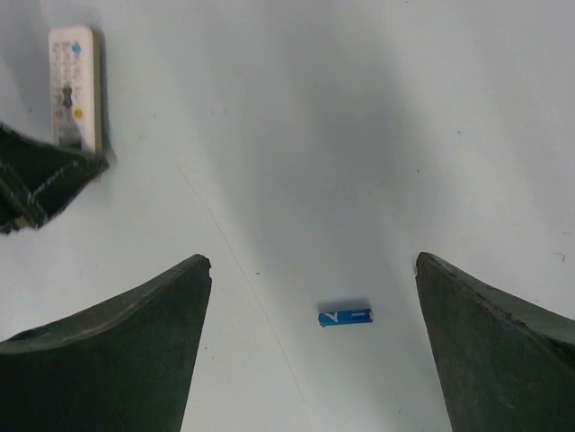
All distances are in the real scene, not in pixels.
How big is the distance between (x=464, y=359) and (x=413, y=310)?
7.55 inches

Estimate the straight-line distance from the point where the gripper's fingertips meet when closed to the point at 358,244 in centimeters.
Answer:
14.9

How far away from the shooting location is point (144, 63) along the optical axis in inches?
13.35

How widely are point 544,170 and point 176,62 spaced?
0.288m

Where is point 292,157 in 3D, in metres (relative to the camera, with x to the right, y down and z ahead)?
(0.004, -0.045, 0.300)

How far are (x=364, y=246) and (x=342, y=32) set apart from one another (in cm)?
15.4

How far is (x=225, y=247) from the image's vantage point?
0.339m

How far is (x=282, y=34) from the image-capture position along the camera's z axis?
0.286m

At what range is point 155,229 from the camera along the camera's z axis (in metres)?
0.366

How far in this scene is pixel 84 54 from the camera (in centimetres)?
34.3

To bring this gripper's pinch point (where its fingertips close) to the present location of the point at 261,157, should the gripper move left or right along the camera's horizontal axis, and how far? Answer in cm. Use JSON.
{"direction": "left", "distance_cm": 3.0}

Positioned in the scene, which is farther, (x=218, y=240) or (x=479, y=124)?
(x=218, y=240)

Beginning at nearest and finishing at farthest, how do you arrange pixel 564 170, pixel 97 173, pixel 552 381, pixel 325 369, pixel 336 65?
pixel 552 381 < pixel 564 170 < pixel 336 65 < pixel 325 369 < pixel 97 173

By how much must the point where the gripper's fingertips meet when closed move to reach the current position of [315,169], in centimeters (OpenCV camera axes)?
(1.2, -5.3, 14.5)

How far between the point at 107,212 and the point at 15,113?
0.147 meters

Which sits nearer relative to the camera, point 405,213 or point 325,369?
point 405,213

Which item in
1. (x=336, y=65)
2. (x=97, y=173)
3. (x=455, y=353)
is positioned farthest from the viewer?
(x=97, y=173)

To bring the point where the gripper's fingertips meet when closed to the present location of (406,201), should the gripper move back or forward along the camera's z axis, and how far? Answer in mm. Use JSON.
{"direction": "forward", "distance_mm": 122}

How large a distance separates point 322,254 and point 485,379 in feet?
0.715

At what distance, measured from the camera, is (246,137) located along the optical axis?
312 millimetres

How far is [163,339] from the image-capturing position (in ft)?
0.345

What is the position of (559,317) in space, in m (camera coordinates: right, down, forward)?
(0.061, 0.023, 0.082)

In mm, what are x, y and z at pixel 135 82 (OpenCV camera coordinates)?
(-133, -117, 347)

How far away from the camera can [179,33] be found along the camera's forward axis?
321 mm

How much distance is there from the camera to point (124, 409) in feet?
0.279

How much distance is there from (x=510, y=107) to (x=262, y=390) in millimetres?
303

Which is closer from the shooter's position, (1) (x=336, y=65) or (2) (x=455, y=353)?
(2) (x=455, y=353)
